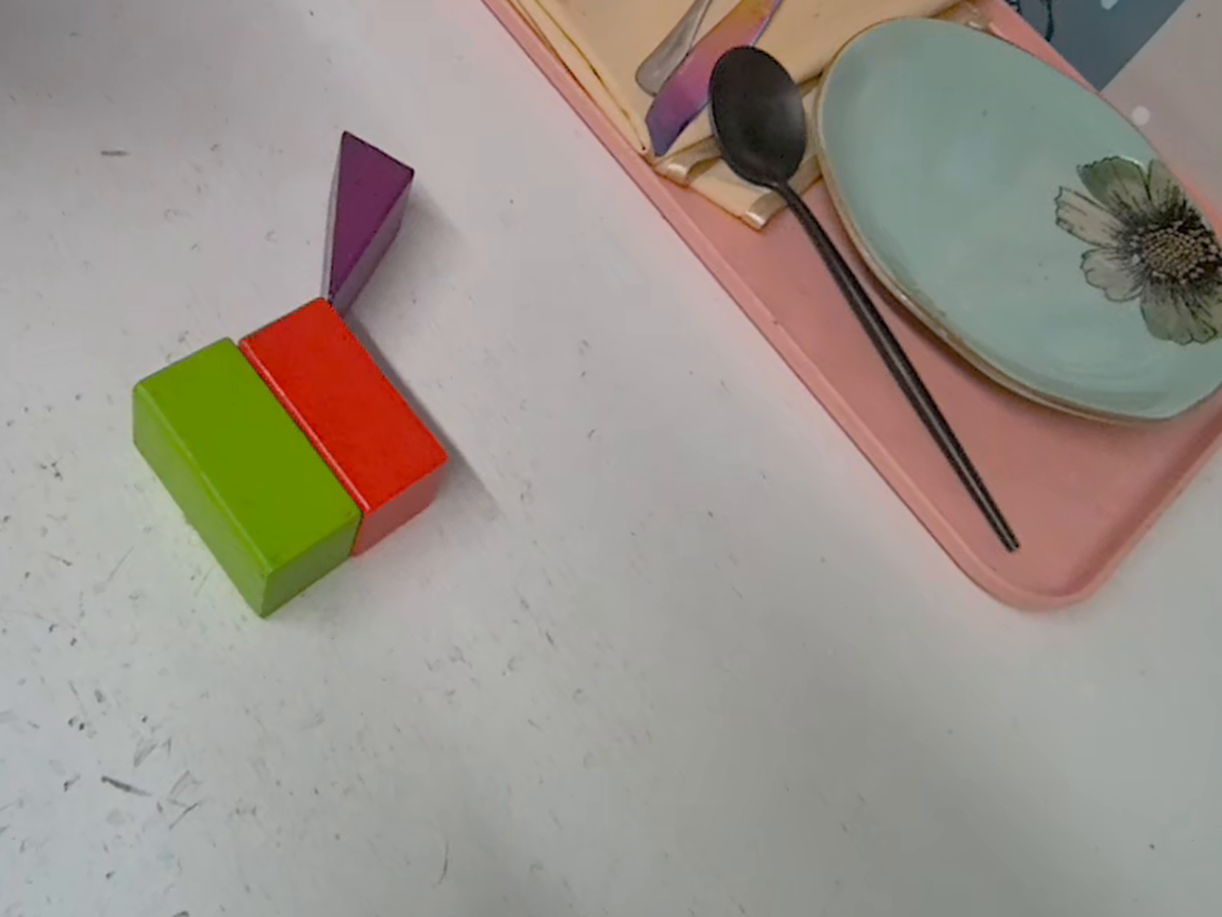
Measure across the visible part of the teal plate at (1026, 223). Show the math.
Actual span: about 19.5 cm
Opposite edges: (836, 60), (1219, 387)
Span in the image = sqrt((1219 - 836)^2 + (387 - 60)^2) = 504 px
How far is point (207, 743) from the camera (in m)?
0.259
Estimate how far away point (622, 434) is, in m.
0.343
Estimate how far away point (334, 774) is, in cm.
26.4
